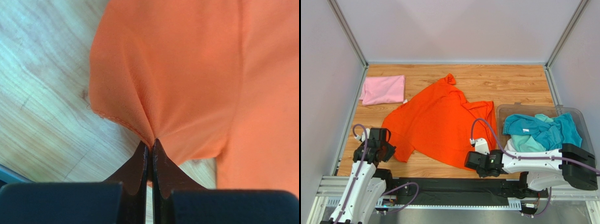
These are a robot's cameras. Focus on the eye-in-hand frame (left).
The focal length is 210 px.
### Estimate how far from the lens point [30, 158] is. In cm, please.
17.3 centimetres.

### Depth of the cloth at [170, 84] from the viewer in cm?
17.5 centimetres.

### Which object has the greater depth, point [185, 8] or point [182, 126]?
Point [182, 126].

